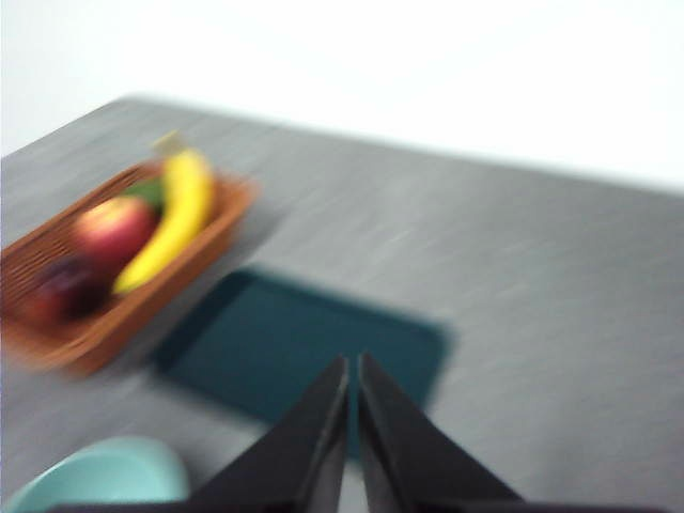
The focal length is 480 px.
Q: distance camera pixel <649, 68>
I need it in mm.
A: About 595 mm.
Q: So which is further, pixel <618, 290> or pixel <454, 144>?
A: Pixel <454, 144>.
Q: What's the as-the-crow-flies distance from pixel <618, 290> to pixel <652, 138>, in mm?
A: About 250 mm.
